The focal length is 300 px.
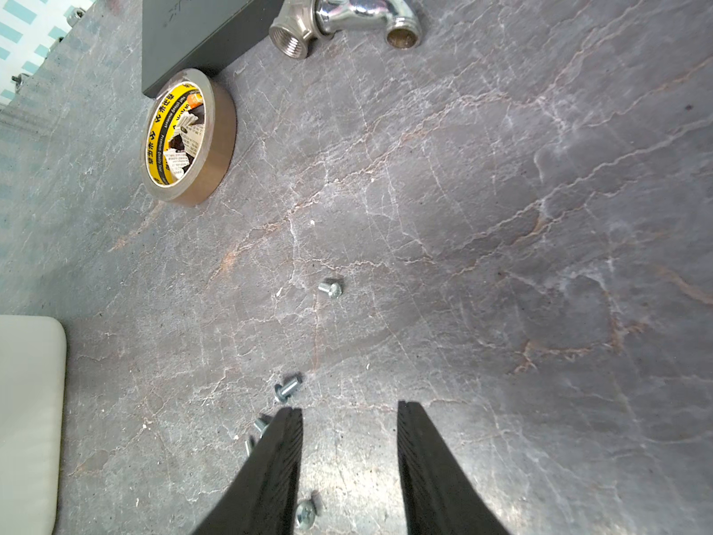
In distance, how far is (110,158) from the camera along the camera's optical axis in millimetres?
331

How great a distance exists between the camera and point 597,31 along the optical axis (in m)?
0.13

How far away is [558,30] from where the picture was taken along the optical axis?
0.14 m

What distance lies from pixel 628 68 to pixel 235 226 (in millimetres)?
230

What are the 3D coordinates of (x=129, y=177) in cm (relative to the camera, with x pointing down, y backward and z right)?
(-8.9, -30.6, -23.8)

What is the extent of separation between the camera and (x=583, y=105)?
12.8 centimetres

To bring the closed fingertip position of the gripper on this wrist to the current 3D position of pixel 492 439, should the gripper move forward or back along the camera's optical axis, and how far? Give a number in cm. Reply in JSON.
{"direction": "forward", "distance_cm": 3.7}

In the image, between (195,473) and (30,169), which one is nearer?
(195,473)

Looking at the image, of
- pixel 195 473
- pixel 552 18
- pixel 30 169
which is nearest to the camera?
pixel 552 18

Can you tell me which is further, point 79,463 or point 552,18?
point 79,463

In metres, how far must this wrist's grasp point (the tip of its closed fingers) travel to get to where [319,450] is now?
0.09

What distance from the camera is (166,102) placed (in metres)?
0.25

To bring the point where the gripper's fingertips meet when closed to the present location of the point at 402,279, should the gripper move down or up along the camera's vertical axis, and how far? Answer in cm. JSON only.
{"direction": "up", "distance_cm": 4.2}

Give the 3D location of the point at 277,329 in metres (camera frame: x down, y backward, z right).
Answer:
(0.037, -0.194, -0.051)

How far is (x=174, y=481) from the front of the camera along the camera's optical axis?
0.741 feet

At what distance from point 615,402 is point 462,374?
0.05 meters

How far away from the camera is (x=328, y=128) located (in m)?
0.19

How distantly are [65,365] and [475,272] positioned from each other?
0.43 m

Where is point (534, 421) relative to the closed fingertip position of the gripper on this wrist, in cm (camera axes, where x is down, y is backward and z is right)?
(1.1, -3.0, 7.5)

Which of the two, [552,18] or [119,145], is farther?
[119,145]

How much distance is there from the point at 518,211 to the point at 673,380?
77 mm

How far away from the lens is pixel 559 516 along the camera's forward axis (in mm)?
121

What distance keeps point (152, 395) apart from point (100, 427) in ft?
0.30

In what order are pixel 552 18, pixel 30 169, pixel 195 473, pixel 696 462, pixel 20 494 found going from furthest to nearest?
pixel 30 169
pixel 20 494
pixel 195 473
pixel 552 18
pixel 696 462

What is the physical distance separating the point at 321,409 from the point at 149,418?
0.17m

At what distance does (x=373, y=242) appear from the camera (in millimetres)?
168

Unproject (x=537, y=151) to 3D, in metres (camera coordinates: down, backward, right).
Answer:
(-0.049, -0.135, 0.081)
